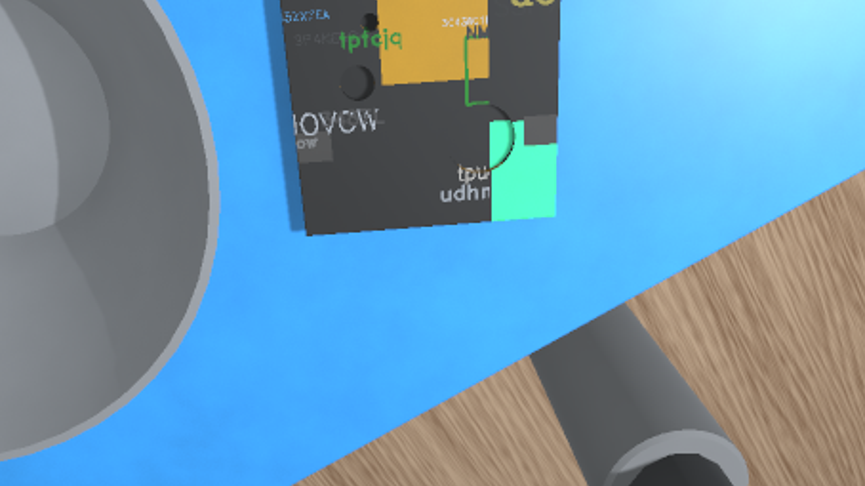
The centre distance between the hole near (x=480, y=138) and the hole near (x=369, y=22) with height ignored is 75 millimetres.
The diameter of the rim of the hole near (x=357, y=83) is 16 millimetres.
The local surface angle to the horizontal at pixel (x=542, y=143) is 0 degrees.
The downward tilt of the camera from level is 68 degrees.
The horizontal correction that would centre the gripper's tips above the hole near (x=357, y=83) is 26 millimetres.
